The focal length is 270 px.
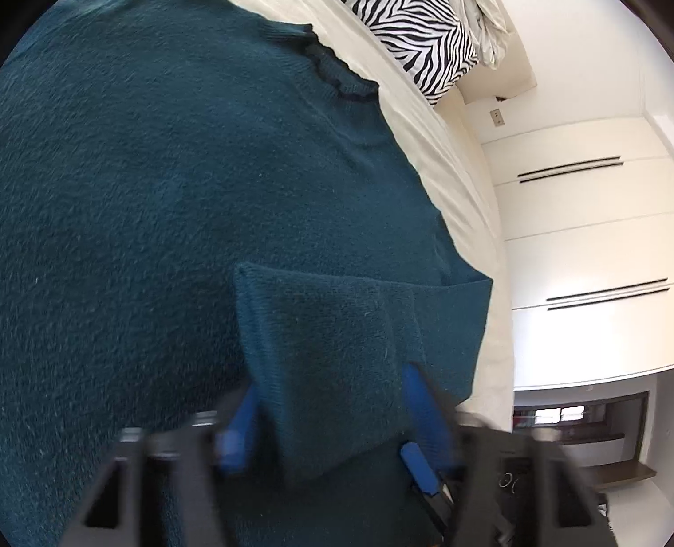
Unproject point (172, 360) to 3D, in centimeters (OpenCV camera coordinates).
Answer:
(-6.6, 3.4, 9.1)

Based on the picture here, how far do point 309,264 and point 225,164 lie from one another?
75 mm

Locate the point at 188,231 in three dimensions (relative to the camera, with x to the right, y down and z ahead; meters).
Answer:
(-0.066, -0.020, 0.107)

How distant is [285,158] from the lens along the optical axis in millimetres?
159

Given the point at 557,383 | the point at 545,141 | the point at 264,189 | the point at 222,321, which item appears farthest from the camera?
the point at 545,141

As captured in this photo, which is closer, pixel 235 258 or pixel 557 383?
pixel 235 258

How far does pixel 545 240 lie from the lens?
1.362 metres

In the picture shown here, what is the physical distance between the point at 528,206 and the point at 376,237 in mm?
1859

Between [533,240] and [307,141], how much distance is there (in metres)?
1.799

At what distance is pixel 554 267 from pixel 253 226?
70.52 inches

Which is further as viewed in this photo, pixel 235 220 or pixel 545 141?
pixel 545 141

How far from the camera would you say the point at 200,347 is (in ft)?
0.333

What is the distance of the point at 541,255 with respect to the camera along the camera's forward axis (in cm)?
136.3

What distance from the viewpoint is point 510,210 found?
1.583 m

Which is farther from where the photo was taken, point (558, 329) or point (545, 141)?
point (545, 141)

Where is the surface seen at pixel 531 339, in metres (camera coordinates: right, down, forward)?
(1.154, 0.368, 1.273)

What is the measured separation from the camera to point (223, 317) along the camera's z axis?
0.368 feet

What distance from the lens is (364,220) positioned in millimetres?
209

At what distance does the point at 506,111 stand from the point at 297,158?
219.9 centimetres

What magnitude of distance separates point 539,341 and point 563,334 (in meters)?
0.163

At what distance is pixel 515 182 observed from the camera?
1590mm

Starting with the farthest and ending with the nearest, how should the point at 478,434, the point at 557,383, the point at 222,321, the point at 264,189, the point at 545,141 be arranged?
the point at 545,141
the point at 557,383
the point at 264,189
the point at 222,321
the point at 478,434

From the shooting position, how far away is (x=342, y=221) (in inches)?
7.52
